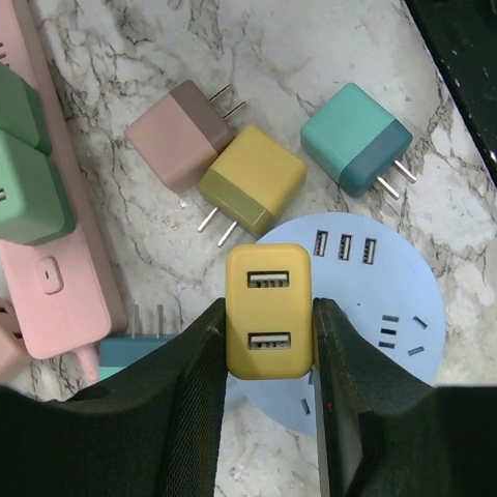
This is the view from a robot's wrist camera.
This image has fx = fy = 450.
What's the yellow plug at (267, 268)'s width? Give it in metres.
Around 0.025 metres
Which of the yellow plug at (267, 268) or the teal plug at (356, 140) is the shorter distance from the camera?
The yellow plug
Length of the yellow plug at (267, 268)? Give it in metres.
Around 0.039 metres
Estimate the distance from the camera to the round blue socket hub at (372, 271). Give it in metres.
Around 0.217 metres
